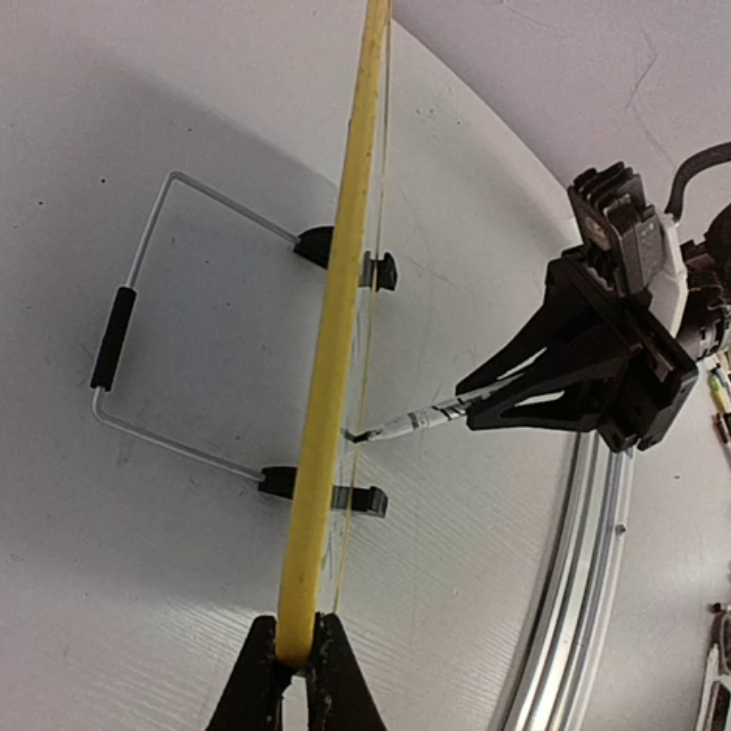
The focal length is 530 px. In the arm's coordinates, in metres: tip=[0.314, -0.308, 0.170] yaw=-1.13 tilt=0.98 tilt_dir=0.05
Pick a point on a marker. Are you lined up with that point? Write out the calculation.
Marker: pixel (447, 411)
Where the gripper would land if lowered straight down: (131, 600)
Gap right in the image ≈ 0.115 m
Gap up in the image ≈ 0.086 m
Image right, in the arm's axes = (cos(yaw), sin(yaw)) = (cos(-1.13), sin(-1.13)) = (0.427, -0.904)
Image up, in the arm's axes = (-sin(yaw), cos(yaw)) = (0.904, 0.427)
Move = gap right · image right + gap up · image up = 0.115 · (0.427, -0.904) + 0.086 · (0.904, 0.427) = (0.127, -0.067) m
Goal = tip + move = (0.314, -0.308) + (0.127, -0.067) = (0.441, -0.375) m
Length of the move = √(0.127² + (-0.067)²) = 0.144 m
Lined up (within 0.02 m)? 0.144 ≥ 0.02, so no
